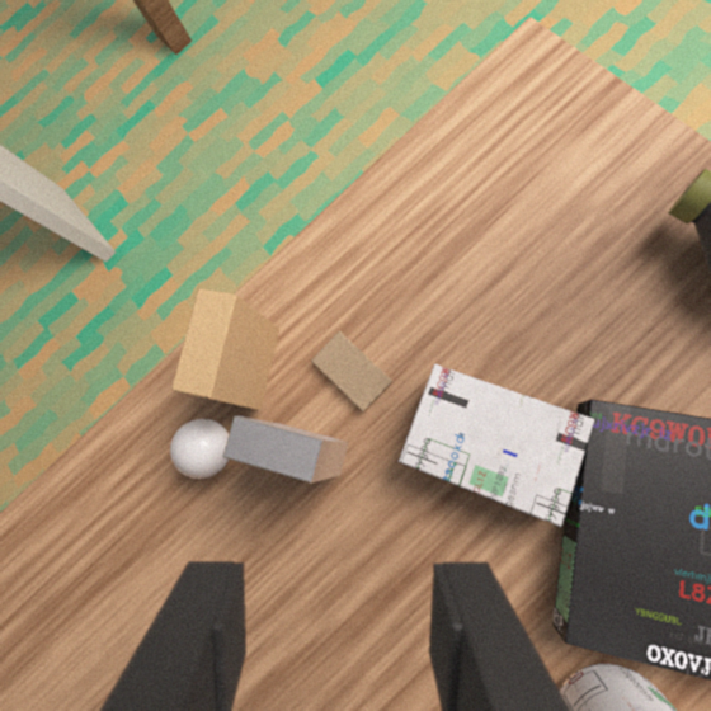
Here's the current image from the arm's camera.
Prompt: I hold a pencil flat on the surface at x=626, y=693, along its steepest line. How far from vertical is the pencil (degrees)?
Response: 0

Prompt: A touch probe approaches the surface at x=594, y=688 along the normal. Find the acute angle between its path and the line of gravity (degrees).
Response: 90

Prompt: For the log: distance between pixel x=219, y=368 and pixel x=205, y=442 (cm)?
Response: 7

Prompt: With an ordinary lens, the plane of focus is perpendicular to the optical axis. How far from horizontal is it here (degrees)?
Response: 14

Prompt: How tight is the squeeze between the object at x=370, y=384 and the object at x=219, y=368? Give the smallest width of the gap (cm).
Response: 3

